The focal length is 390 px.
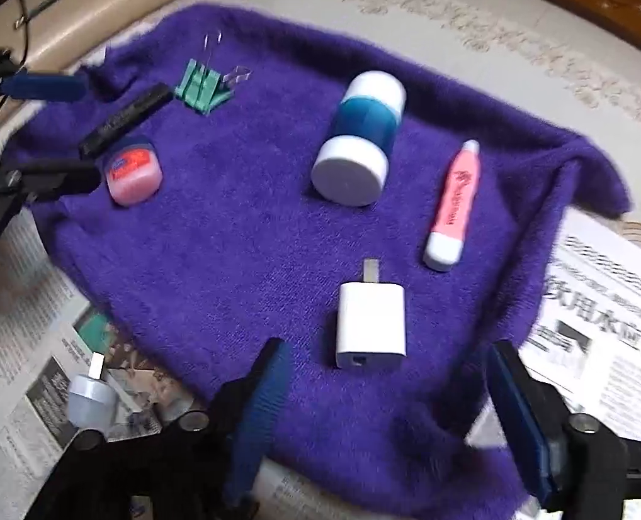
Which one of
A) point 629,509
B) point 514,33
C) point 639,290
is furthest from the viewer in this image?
point 514,33

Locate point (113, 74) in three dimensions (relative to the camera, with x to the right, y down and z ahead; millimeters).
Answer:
(-167, -138, 245)

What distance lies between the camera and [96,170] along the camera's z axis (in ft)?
0.518

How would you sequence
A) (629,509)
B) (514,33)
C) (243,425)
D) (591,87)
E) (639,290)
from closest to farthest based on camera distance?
(243,425) < (629,509) < (639,290) < (591,87) < (514,33)

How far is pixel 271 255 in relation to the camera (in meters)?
0.188

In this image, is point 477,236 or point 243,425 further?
point 477,236

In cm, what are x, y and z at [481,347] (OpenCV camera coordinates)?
(6.2, 3.5, 14.1)

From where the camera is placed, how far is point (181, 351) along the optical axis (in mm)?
133

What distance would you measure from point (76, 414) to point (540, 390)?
0.176 metres

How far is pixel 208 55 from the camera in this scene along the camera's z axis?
279 mm

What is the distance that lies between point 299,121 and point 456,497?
0.219 m

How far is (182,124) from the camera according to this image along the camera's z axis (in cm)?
24.0

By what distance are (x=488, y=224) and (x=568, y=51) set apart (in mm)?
289

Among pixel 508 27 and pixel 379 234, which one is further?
pixel 508 27

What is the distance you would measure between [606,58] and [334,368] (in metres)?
1.677

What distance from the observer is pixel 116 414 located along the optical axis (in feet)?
0.503

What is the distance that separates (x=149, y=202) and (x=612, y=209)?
28.3 centimetres

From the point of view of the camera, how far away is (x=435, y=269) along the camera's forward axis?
0.178m

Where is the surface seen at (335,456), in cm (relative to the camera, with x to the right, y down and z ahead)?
(0.3, 6.3, 11.4)

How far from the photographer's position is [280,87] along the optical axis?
0.255 metres

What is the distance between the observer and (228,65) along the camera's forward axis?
273 mm

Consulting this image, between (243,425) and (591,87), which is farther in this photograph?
(591,87)

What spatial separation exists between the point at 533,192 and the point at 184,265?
0.612ft
